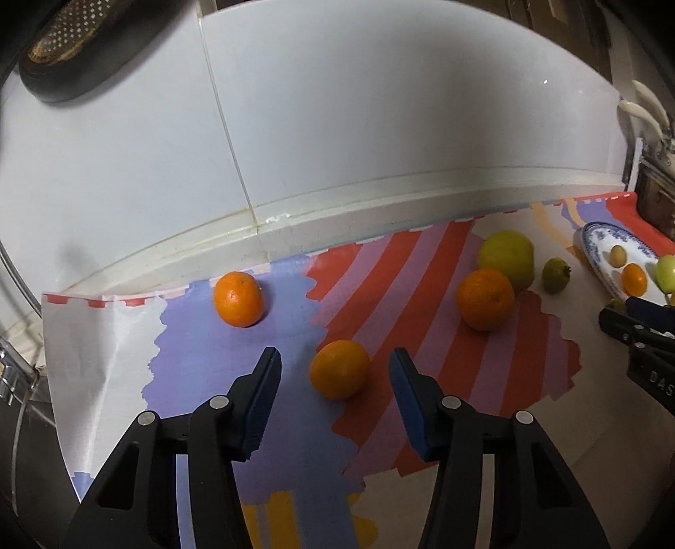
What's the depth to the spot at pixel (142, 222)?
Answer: The spot at pixel (142, 222) sits 19.3 cm from the camera.
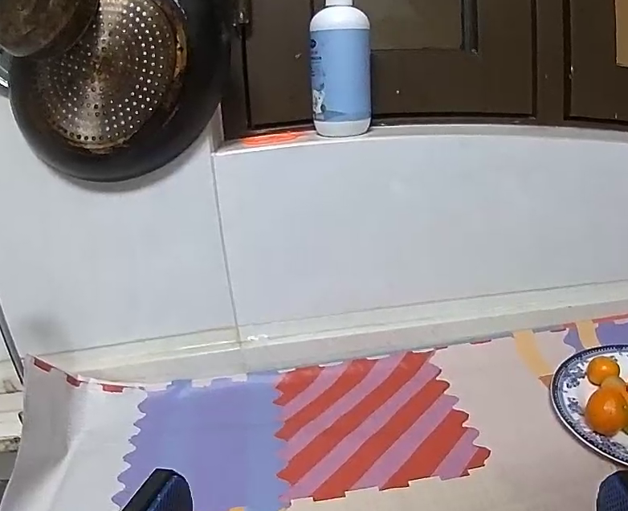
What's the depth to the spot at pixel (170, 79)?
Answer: The spot at pixel (170, 79) sits 40.4 cm from the camera.
